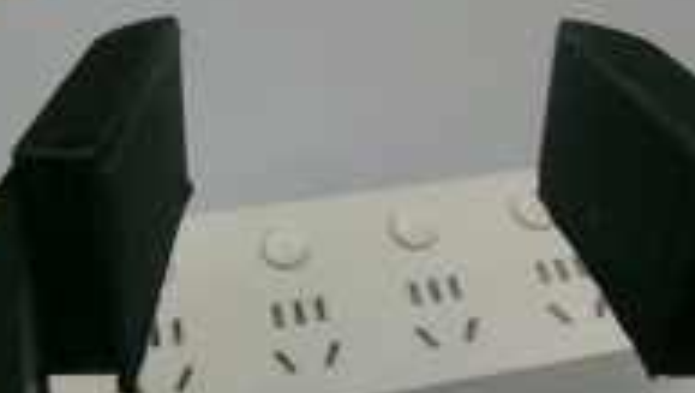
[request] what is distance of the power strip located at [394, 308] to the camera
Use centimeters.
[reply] 24.0 centimetres
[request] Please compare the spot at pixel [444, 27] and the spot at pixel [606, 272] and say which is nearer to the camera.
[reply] the spot at pixel [606, 272]
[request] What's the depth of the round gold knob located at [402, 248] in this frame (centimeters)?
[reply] not in frame
